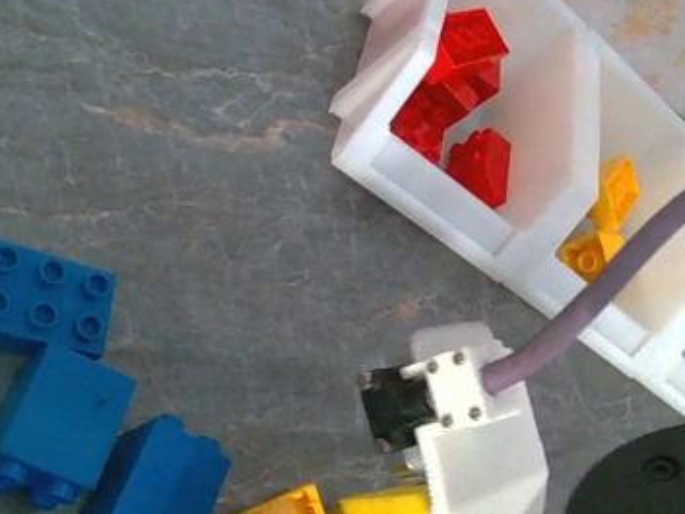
Suppose a cable pulls the yellow-orange lego near (619, 179) and the blue brick near (55, 427) toward the lens at the same speed. Does the yellow-orange lego near (619, 179) arrive first?
Options: no | yes
Answer: no
A point one quarter of the way from the yellow-orange lego near (619, 179) toward the blue block near (24, 299) lies on which side of the yellow-orange lego near (619, 179), right or left?
Options: left | right
Answer: left
If this photo were flipped top-to-bottom, on which side would the yellow-orange lego near (619, 179) appear, left or right?
Options: right | left
Answer: right
In top-left-origin pixel coordinates, is the y of the blue block near (24, 299) minus the y of the blue brick near (55, 427) negative or positive?
Options: positive | negative
Answer: negative
If a grayscale depth render shows close things white and distant things black, which would be whiter, the blue block near (24, 299) or the yellow-orange lego near (619, 179)?
Options: the yellow-orange lego | the blue block
Answer: the blue block
Pulling a blind down over this picture from the top, which disappears first: the blue block near (24, 299) or the blue brick near (55, 427)?
Options: the blue brick | the blue block
Answer: the blue block
